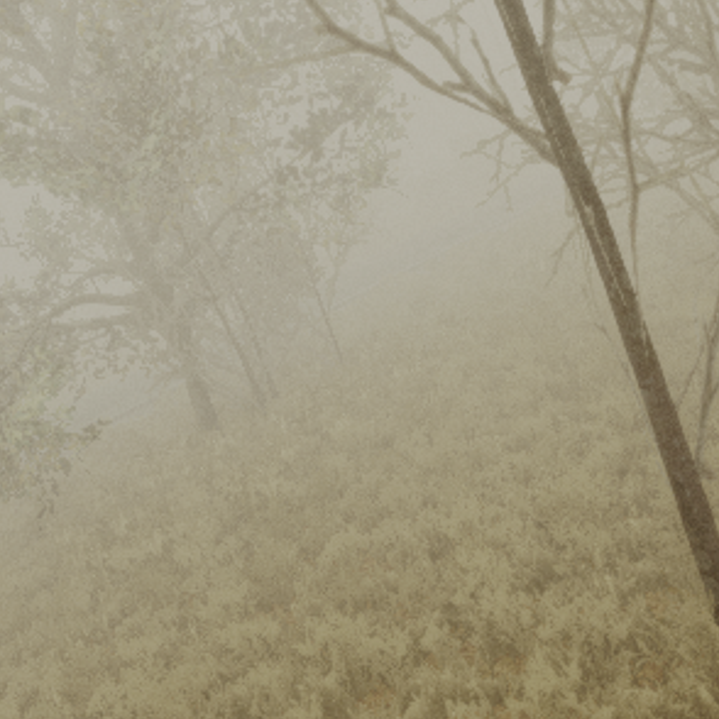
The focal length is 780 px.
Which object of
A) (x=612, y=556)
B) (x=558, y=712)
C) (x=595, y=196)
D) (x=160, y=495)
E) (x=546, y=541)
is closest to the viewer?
(x=595, y=196)

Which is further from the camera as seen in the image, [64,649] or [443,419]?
[443,419]

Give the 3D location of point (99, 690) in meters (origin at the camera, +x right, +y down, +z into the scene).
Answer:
(-2.49, 3.12, 7.22)

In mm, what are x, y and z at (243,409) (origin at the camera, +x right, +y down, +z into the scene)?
(-2362, 969, 15245)

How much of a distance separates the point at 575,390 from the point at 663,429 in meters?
6.21

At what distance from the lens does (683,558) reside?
640 cm

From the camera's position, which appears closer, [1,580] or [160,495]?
[1,580]

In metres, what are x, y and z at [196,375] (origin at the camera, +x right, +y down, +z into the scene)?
(-3.19, 0.29, 14.75)

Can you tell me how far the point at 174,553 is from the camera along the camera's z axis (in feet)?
31.0

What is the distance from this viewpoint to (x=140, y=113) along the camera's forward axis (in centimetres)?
1070

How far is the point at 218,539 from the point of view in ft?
34.4

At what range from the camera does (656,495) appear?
7.14m

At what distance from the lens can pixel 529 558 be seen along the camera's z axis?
23.7ft

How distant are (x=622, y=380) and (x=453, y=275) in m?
9.98

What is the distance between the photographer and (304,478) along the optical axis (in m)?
11.3

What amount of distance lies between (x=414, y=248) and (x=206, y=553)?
21434 mm

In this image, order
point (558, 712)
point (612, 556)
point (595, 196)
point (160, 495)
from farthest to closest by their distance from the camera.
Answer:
point (160, 495) > point (612, 556) > point (558, 712) > point (595, 196)

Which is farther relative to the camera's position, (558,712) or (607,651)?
(607,651)

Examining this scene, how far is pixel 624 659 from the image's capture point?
18.7 ft

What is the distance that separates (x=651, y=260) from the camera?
15.4 metres

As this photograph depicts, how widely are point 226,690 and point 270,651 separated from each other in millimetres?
727

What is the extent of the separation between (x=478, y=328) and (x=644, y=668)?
328 inches

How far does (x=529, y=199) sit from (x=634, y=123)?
2262 centimetres
